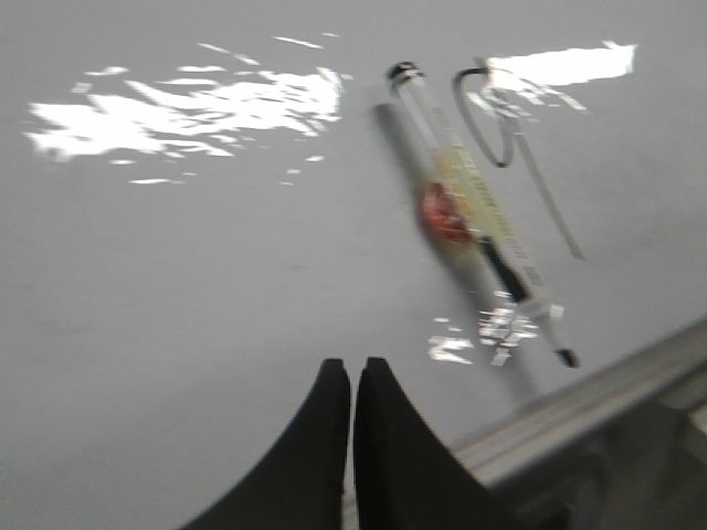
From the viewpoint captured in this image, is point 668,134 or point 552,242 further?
point 668,134

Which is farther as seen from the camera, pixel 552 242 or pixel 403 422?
pixel 552 242

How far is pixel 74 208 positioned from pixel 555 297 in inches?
8.00

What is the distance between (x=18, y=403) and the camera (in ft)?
0.523

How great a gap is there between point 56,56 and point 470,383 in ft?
0.643

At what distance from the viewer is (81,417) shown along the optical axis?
0.541 feet

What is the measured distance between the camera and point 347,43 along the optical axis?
247mm

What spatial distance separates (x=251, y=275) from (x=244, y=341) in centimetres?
2.4

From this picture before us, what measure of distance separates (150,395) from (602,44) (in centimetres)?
31.5

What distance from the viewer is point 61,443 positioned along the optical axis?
16.1cm

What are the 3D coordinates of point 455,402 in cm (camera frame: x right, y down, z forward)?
(4.0, 6.3, 21.7)

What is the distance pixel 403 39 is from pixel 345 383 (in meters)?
0.207

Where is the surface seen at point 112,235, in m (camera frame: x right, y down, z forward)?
(-0.080, -0.002, 0.182)

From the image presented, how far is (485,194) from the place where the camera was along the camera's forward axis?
0.221 metres

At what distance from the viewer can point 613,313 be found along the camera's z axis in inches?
10.55

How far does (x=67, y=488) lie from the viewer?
0.159m

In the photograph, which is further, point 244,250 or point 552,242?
point 552,242

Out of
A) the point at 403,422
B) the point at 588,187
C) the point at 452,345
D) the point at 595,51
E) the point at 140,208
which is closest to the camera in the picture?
the point at 403,422

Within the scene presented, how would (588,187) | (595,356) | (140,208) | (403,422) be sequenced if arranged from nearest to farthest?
(403,422)
(140,208)
(595,356)
(588,187)

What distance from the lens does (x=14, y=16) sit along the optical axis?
188 mm

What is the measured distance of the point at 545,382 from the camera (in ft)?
0.783

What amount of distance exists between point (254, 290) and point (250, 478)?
0.128 meters

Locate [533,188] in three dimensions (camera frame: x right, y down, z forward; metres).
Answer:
(0.088, -0.027, 0.270)
